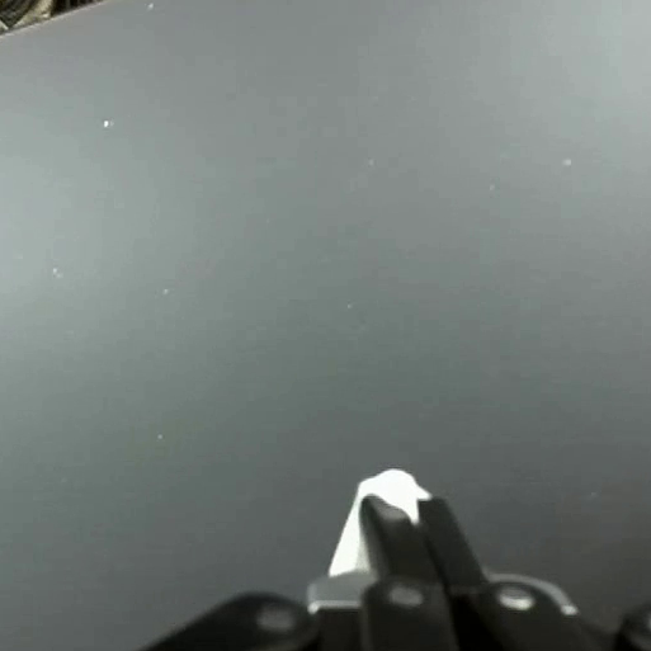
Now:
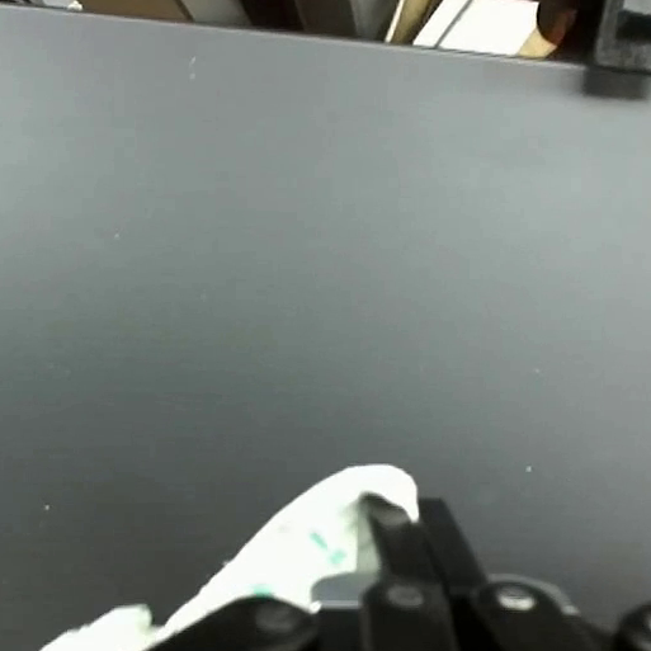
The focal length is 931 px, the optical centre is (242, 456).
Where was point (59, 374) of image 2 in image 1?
[352, 333]
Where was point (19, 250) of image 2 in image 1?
[269, 219]
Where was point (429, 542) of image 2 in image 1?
on the gripper
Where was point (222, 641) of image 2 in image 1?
on the gripper
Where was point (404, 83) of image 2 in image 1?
out of view
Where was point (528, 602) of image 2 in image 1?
on the gripper
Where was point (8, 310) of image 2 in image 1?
[276, 285]
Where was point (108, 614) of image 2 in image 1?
hidden
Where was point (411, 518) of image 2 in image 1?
on the gripper
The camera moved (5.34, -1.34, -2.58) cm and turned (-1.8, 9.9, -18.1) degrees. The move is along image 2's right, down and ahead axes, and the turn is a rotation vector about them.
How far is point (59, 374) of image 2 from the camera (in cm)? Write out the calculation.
Same point in image 1: (352, 333)
Lens distortion: small
With the camera's turn undone = (352, 333) rotated by (1.8, -9.9, 18.1) degrees = (231, 320)
Parallax in x = 231 - 59 = 172 px
Pixels from centre = 231 - 242 = -11 px
Depth = (focal length * move right - pixels from centre * move ahead) / parallax = (931 * 5.34 - (-11) * (-2.58)) / 172 = (4971.54 - 28.38) / 172 = 4943.16 / 172 = 28.7 cm
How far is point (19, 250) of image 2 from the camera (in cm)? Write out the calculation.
Same point in image 1: (269, 219)
Lens distortion: small
With the camera's turn undone = (269, 219) rotated by (1.8, -9.9, 18.1) degrees = (188, 182)
Parallax in x = 188 - 19 = 169 px
Pixels from centre = 188 - 242 = -54 px
Depth = (focal length * move right - pixels from centre * move ahead) / parallax = (931 * 5.34 - (-54) * (-2.58)) / 169 = (4971.54 - 139.32) / 169 = 4832.22 / 169 = 28.6 cm
